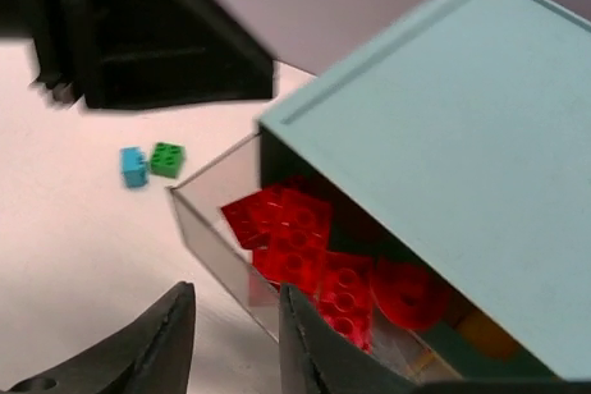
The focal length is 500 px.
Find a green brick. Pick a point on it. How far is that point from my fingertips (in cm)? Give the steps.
Where the fingertips would meet: pixel (236, 295), depth ~ 14.9 cm
Green brick: pixel (168, 157), depth ~ 55.8 cm
Ahead = object depth - fingertip depth = 55.8 - 14.9 = 40.9 cm
Right of the fingertips ~ -9.3 cm
Down from the fingertips ~ -10.7 cm
Total distance = sqrt(ahead**2 + right**2 + down**2) = sqrt(40.9**2 + (-9.3)**2 + (-10.7)**2) = 43.3 cm
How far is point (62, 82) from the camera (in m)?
0.211
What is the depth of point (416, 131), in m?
0.302
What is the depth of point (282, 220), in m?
0.307
